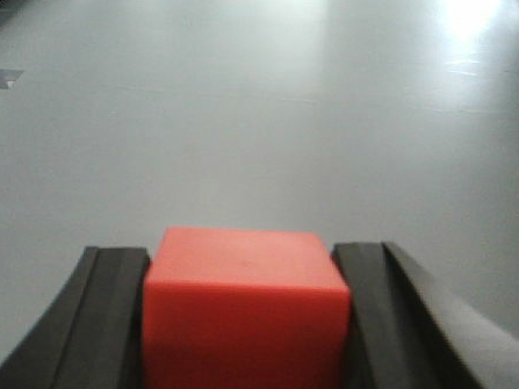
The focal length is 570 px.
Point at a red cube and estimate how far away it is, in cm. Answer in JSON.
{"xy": [246, 308], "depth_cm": 9.3}
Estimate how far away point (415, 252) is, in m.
1.39
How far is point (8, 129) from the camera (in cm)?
190.1
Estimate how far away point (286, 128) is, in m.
1.82
